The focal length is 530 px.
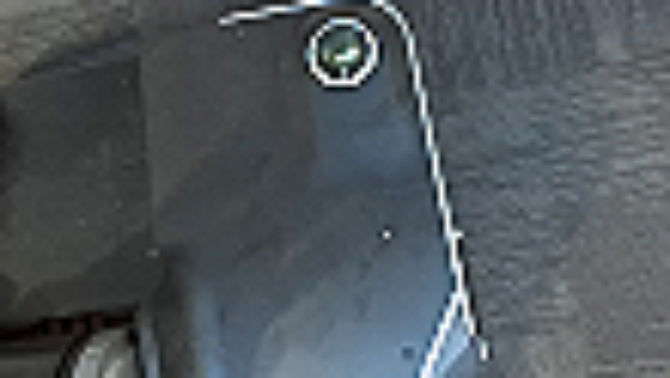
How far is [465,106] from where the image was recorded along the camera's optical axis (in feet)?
2.24

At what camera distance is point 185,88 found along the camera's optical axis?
44.7 centimetres

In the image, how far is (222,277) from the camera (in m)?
0.41

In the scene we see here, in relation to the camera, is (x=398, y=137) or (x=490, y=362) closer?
(x=398, y=137)

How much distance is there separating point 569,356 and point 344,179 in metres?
0.41

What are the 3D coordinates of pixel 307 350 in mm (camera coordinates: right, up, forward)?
(-21, -121, 398)

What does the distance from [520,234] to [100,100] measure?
0.50m

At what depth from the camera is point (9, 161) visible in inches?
19.41

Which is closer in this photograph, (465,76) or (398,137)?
(398,137)

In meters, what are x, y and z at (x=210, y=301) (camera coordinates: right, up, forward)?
(-0.099, -0.089, 0.412)

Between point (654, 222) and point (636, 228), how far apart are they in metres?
0.02

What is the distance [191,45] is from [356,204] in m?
0.20

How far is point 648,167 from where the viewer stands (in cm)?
65.5

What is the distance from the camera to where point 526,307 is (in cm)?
65.8

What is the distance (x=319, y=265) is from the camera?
16.07 inches

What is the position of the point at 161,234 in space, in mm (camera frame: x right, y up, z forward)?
(-143, -38, 428)

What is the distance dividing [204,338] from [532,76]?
506 millimetres

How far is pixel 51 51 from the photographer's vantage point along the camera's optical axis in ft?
2.44

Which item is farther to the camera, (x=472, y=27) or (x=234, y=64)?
(x=472, y=27)

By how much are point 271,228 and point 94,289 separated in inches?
7.05

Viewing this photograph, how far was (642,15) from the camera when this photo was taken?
0.67 metres
